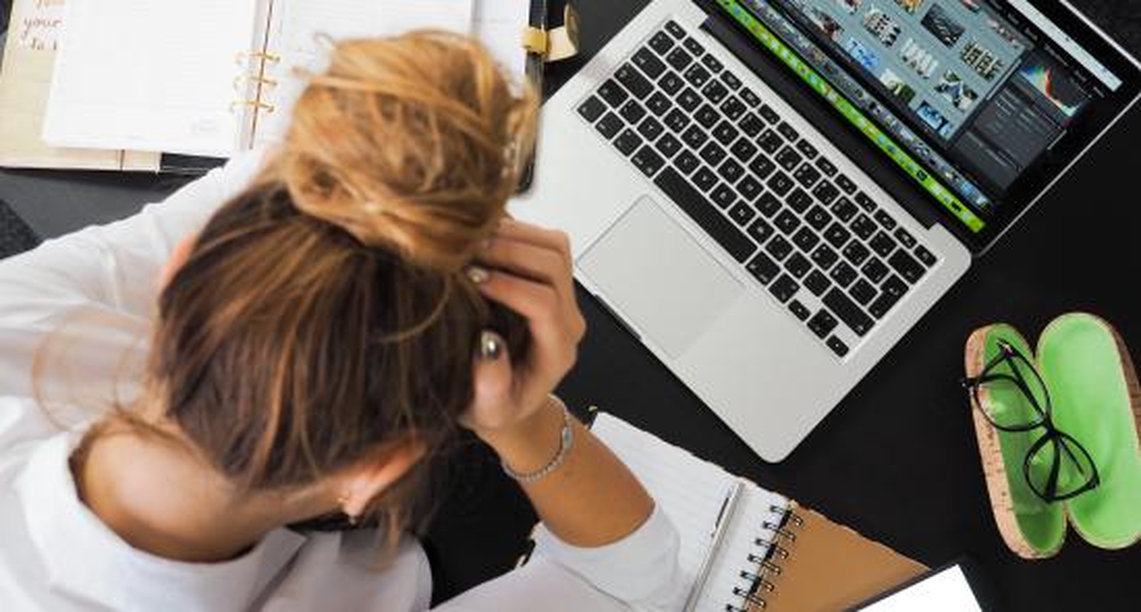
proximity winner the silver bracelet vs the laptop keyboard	the silver bracelet
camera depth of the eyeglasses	0.971 metres
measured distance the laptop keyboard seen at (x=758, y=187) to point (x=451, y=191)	0.443 metres
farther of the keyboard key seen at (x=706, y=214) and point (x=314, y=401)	the keyboard key seen at (x=706, y=214)
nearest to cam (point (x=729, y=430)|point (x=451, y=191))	point (x=451, y=191)
